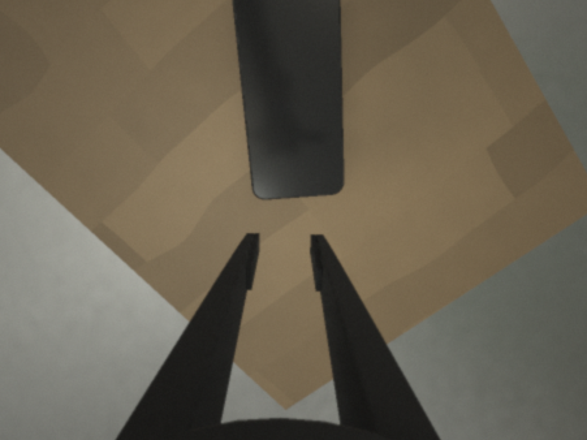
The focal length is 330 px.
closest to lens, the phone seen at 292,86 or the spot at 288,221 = the phone seen at 292,86
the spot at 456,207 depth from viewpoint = 29.1 cm
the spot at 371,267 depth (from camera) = 31.2 cm
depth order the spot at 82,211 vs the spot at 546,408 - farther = the spot at 546,408
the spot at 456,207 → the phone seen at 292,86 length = 17.9 cm
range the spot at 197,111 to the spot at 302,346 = 24.7 cm
